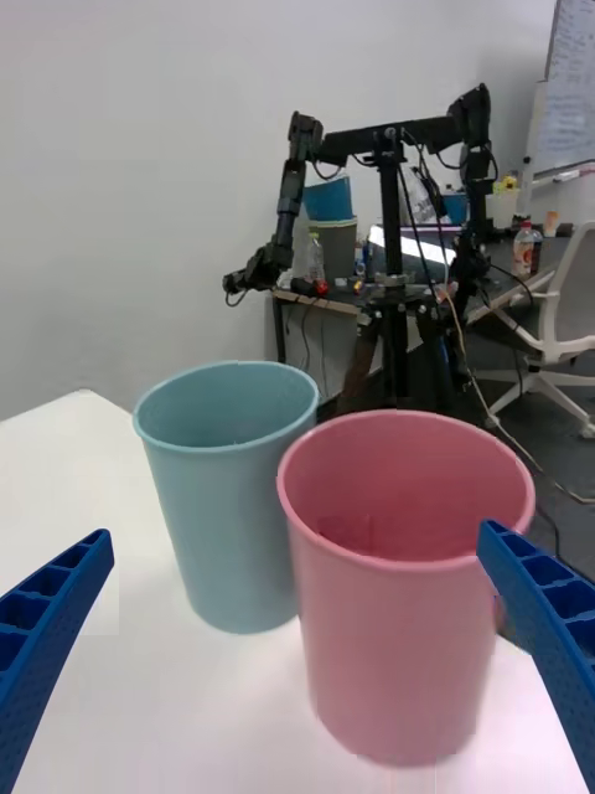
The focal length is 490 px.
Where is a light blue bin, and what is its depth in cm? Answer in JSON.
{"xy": [213, 453], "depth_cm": 36.5}
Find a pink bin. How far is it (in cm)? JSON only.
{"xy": [397, 615], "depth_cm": 27.5}
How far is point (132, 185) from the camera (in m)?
1.443
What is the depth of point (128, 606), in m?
0.512
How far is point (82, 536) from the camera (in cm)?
60.9
